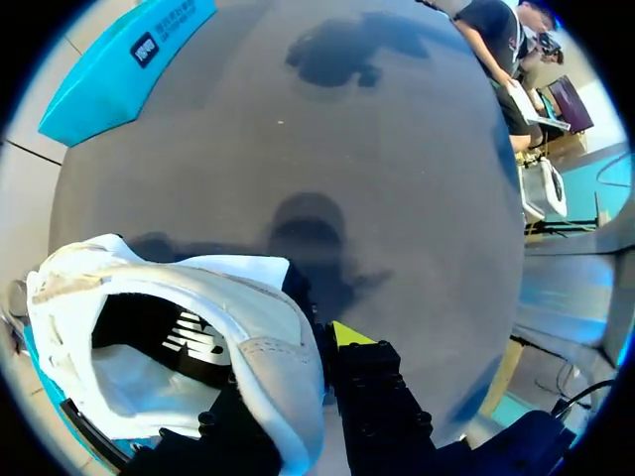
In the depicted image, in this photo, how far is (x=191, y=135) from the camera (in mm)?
195

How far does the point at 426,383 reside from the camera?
7.96 inches

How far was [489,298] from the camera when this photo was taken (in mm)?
212

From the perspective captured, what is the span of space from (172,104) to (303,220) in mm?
257

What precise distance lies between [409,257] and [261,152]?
190 mm

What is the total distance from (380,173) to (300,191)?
8.7 cm

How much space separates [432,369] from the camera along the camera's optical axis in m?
0.203

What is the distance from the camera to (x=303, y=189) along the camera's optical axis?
0.201m

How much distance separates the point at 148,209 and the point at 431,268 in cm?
33.4

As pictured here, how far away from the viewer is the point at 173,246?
19.0cm

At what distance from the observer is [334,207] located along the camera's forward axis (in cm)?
20.2

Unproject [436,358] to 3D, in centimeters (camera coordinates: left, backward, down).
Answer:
(-15.2, -20.4, 14.7)

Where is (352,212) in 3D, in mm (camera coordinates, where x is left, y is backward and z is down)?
(-36, -203, -30)

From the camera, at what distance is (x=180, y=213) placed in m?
0.192
